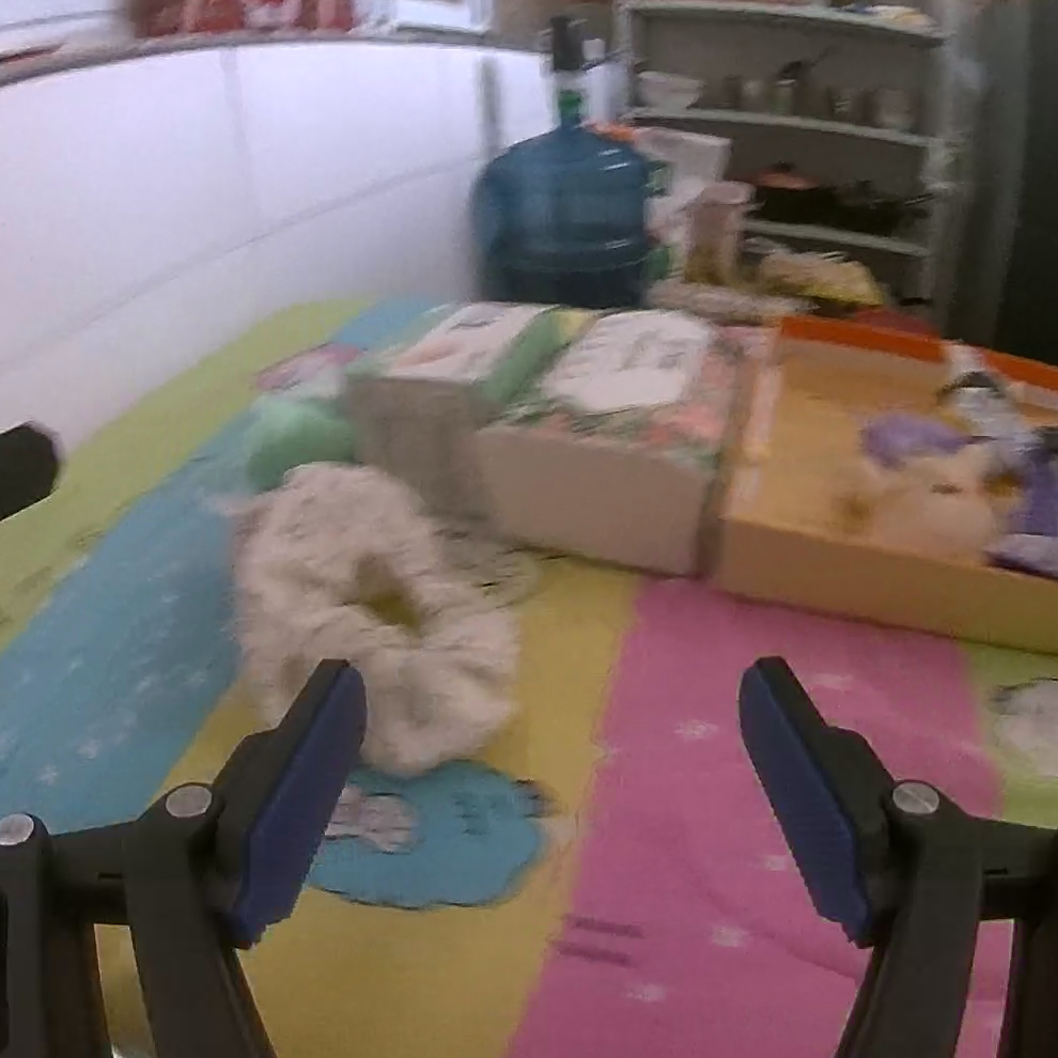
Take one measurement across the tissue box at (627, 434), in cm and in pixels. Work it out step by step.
True size ≈ 7.8 cm
Endpoints: (513, 404), (719, 459)
Apparent size = sqrt((719 - 513)^2 + (459 - 404)^2) = 213 px
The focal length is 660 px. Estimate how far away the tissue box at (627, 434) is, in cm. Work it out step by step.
Distance from the camera = focal length * true size / apparent size = 660 * 7.8 / 213 = 24.2 cm
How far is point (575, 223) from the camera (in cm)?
99.7
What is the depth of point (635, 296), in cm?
107.7
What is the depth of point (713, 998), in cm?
11.9
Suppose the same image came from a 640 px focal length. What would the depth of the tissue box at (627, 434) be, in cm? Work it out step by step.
Distance from the camera = focal length * true size / apparent size = 640 * 7.8 / 213 = 23.4 cm
